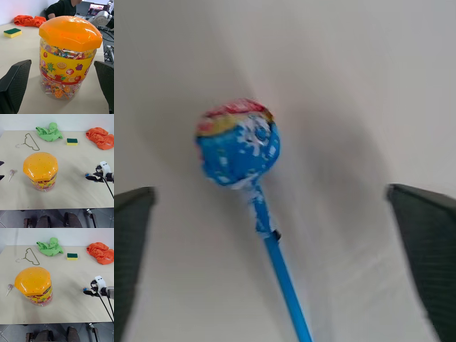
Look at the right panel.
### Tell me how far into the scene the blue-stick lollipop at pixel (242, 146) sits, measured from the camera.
From where the picture was taken, the blue-stick lollipop at pixel (242, 146) is about 97 millimetres away.

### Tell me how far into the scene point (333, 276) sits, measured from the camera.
From where the picture was taken, point (333, 276) is about 115 millimetres away.

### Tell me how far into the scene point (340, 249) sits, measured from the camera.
From where the picture was taken, point (340, 249) is about 115 millimetres away.

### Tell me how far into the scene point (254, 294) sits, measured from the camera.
From where the picture was taken, point (254, 294) is about 113 millimetres away.

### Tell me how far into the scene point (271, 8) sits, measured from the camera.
From where the picture was taken, point (271, 8) is about 117 millimetres away.

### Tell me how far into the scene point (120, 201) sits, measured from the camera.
From where the picture was taken, point (120, 201) is about 80 millimetres away.

